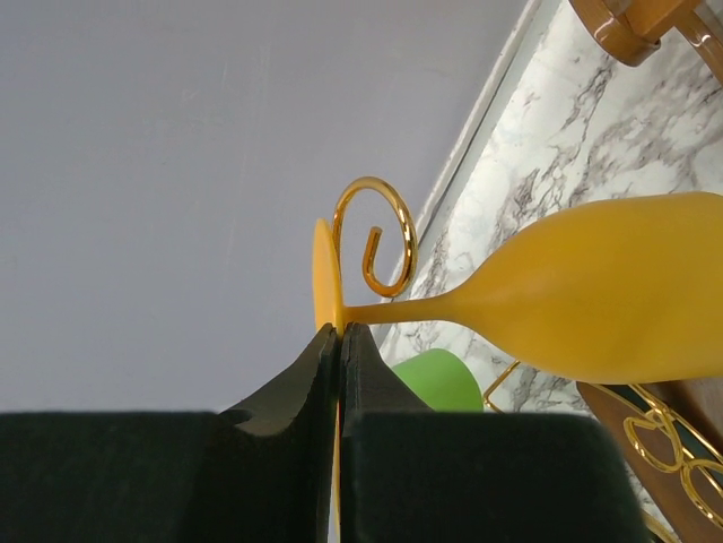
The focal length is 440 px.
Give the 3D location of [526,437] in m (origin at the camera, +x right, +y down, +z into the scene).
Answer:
(0.012, 0.012, 0.032)

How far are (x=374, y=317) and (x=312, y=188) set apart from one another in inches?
13.47

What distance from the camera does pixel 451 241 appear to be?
0.528 meters

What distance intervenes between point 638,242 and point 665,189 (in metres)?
0.219

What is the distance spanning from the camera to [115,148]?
1.164ft

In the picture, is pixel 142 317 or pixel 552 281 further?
pixel 142 317

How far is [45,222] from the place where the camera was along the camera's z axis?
36.9 centimetres

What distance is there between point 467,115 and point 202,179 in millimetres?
288

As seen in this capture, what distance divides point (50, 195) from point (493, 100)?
42.1 centimetres

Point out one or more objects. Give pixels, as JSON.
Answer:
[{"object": "yellow wine glass", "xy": [588, 289]}]

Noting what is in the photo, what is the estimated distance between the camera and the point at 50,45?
0.959 feet

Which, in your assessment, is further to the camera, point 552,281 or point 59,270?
point 59,270

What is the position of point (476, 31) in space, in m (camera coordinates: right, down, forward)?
(0.107, -0.238, 0.425)

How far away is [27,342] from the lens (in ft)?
1.430

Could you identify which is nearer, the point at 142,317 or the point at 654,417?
the point at 654,417

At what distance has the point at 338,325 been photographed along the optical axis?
13.9 centimetres

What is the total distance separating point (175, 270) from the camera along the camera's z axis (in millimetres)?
466

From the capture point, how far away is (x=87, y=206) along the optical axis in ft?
1.234
